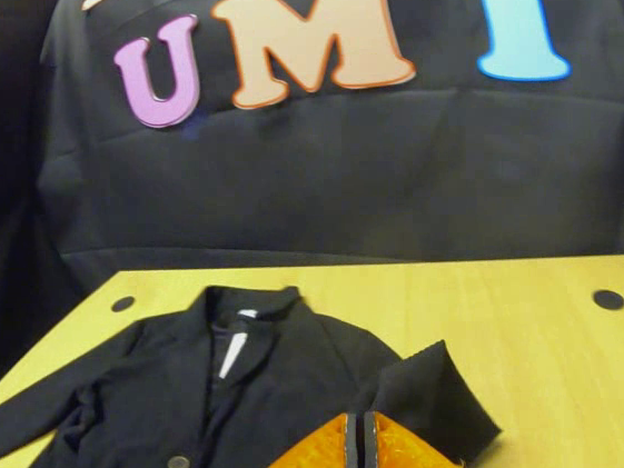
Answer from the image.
whats closer to the camera the table at 593,392 or the point at 201,51
If something is missing from the image, reply "skip".
Answer:
The table at 593,392.
Find the garment and give the pixel. If something is missing from the image, reply "skip".
Answer:
171,415
If I'm looking through this camera, how far away is the point at 59,277? In centimeters, please.
Answer:
106.2cm.
